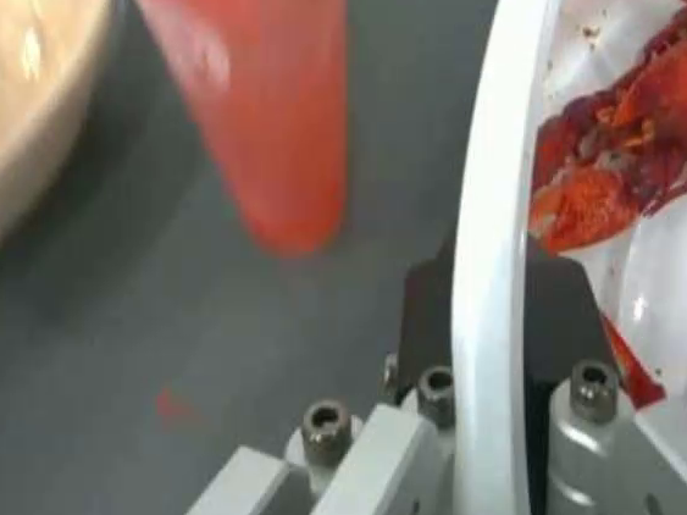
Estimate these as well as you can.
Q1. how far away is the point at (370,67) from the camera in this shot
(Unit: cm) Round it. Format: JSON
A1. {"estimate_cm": 33}

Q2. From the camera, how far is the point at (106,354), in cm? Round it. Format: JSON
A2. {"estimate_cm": 29}

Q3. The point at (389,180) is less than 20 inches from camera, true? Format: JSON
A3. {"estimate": true}

